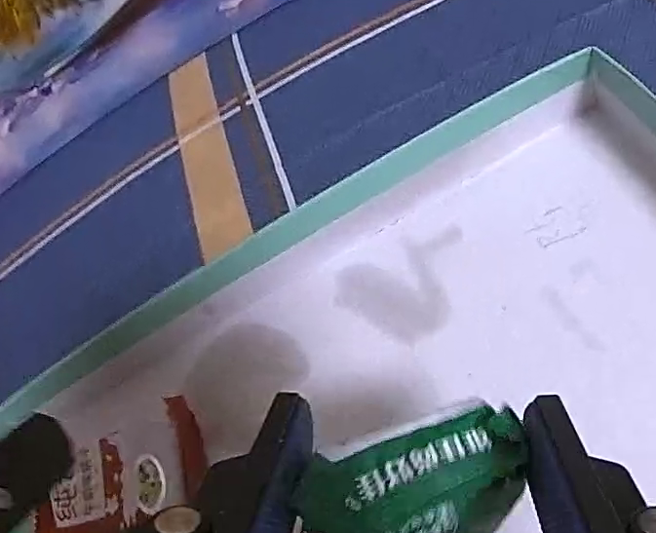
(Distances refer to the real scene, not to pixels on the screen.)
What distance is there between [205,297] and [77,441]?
0.093 metres

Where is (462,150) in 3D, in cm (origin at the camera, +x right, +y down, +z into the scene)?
(4.9, -4.2, 21.2)

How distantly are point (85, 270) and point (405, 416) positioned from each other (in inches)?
7.44

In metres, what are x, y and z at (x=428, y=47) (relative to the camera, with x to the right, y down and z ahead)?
(0.046, -0.103, 0.265)

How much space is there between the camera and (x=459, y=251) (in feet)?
0.692

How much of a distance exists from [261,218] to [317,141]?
0.141 feet

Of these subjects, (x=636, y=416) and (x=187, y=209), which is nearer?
(x=636, y=416)

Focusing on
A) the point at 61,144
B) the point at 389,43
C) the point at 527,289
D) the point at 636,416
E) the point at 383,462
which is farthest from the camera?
the point at 61,144

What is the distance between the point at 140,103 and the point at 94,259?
103 mm

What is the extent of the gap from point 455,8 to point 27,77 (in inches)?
9.87

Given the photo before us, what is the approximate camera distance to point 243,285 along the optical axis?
0.228 metres

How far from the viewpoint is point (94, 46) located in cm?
31.6

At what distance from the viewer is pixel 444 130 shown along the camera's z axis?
20.2 cm

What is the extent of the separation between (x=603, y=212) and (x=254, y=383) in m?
0.142

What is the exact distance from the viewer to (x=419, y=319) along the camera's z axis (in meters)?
0.206

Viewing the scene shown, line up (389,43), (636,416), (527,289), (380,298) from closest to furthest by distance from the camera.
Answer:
(636,416) → (527,289) → (380,298) → (389,43)

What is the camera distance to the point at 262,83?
0.300 meters

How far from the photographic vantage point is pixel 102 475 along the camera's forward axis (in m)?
0.202

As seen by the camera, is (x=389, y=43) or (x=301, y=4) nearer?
(x=389, y=43)

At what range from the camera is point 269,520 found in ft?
0.299

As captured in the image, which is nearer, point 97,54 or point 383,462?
point 383,462

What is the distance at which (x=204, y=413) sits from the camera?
0.736ft

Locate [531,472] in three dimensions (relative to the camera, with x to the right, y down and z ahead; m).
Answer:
(0.037, 0.039, 0.103)
